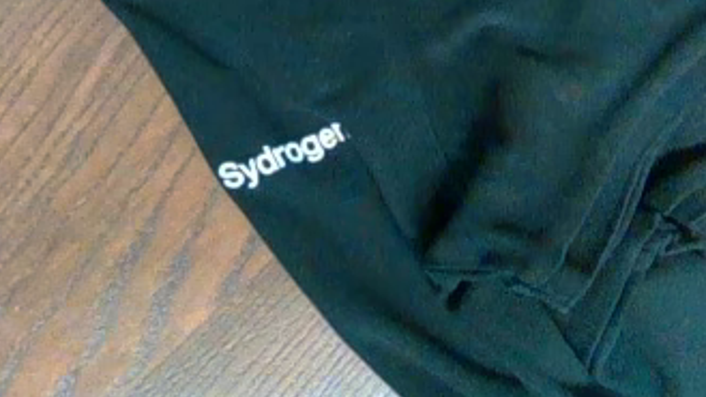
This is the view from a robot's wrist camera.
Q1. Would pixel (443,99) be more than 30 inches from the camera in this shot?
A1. No.

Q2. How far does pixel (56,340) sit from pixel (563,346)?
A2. Around 8.6 inches.

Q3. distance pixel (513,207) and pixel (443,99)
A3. Around 2.1 inches.

